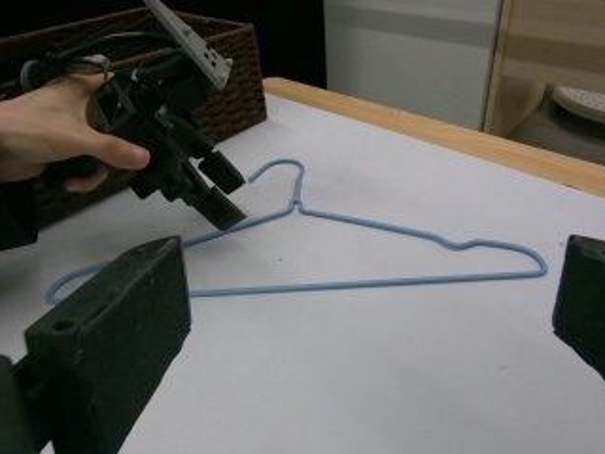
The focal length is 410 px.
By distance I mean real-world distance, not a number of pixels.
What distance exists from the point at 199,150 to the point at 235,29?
246 mm

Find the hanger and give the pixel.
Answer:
(379, 280)

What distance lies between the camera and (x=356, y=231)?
362mm

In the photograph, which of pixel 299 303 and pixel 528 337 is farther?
pixel 299 303

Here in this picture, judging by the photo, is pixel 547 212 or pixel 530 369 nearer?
pixel 530 369

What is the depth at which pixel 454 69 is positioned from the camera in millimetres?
1432

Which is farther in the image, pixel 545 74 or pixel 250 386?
pixel 545 74

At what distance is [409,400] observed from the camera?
0.24 meters

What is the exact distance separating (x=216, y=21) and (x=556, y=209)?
0.46 meters

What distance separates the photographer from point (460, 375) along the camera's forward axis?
0.24 m

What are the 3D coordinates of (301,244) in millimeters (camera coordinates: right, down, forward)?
(0, 16, 357)

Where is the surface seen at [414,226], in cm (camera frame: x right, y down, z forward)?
(10.0, -0.1, 35.8)

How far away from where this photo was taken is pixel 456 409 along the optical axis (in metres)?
0.23

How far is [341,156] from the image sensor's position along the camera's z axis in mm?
468

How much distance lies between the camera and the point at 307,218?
38.5 cm

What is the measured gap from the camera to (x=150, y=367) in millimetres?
78

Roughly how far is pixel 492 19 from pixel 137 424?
1.47 meters

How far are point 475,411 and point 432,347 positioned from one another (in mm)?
47
